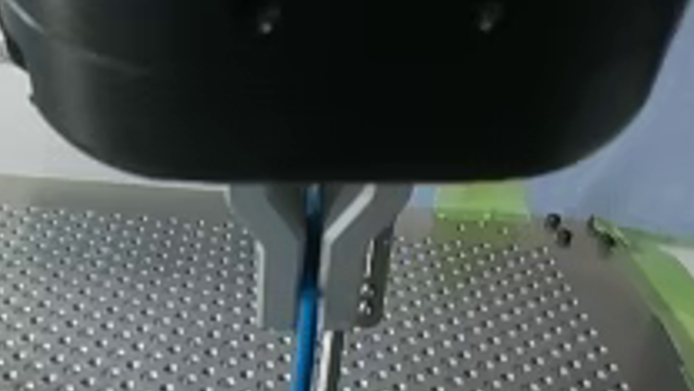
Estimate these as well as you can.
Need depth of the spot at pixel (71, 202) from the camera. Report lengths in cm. About 71.9cm
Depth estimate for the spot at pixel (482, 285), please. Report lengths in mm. About 663mm
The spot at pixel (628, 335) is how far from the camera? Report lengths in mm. About 621mm
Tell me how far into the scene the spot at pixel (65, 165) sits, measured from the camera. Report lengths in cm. About 123.7cm
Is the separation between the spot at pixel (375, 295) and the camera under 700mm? Yes
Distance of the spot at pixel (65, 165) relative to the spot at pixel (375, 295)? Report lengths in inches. About 37.4in
